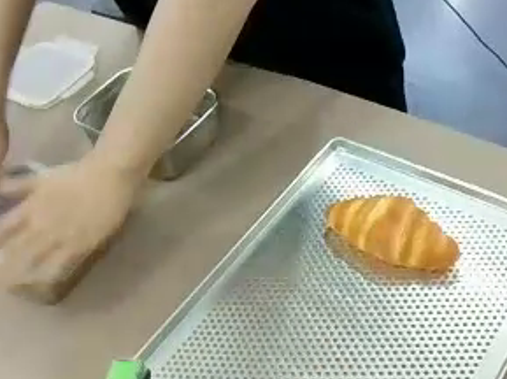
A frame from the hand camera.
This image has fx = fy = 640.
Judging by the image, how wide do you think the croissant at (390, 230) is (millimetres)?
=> 64 mm
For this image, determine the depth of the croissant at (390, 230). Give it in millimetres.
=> 611 mm
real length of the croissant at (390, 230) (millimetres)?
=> 133 mm
